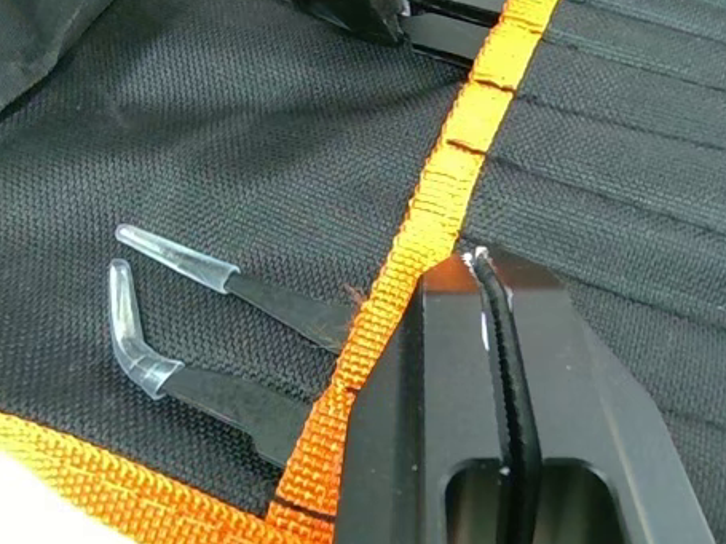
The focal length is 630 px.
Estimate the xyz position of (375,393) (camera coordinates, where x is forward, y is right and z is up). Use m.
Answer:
(0.069, 0.001, -0.013)

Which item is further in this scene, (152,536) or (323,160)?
(323,160)

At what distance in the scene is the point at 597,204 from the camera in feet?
0.335

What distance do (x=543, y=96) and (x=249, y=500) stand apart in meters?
0.084

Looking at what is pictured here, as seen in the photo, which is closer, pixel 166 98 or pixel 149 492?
pixel 149 492

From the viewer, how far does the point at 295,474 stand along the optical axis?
0.089 m

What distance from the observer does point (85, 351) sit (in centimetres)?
10.2

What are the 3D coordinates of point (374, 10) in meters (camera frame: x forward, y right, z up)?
(0.118, 0.002, 0.050)

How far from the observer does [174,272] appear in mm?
107

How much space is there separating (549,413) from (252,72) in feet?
0.315

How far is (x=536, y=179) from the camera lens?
0.105 m

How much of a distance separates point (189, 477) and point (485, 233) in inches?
2.29

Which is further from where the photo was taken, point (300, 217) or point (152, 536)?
point (300, 217)

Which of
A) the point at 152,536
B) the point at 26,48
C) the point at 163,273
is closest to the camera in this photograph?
the point at 152,536

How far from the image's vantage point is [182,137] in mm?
120

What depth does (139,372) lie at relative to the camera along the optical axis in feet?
0.323

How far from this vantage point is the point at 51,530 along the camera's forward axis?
9.0cm

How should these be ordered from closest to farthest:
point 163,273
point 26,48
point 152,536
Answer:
point 152,536, point 163,273, point 26,48

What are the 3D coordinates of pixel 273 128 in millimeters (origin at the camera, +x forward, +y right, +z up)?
(122, -17, 28)

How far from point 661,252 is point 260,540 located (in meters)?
0.075

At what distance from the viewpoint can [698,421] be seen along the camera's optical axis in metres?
0.090

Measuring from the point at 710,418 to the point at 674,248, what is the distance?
0.028 meters

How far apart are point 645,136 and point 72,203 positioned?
10.5cm
